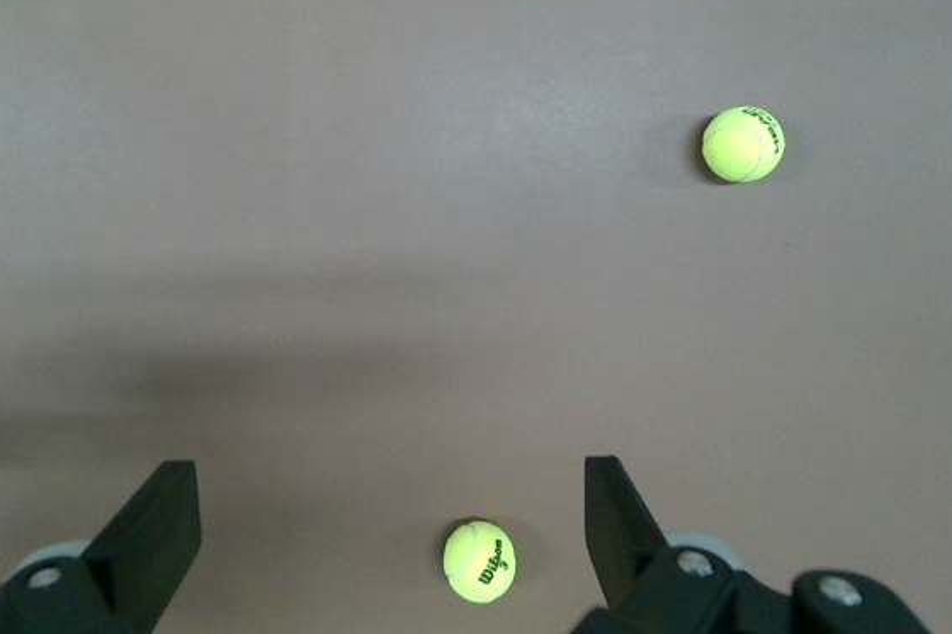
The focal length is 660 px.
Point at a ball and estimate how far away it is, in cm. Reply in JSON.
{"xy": [478, 553], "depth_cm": 59.8}
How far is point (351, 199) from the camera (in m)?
0.625
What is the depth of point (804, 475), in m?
0.644
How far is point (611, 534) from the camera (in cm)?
12.8
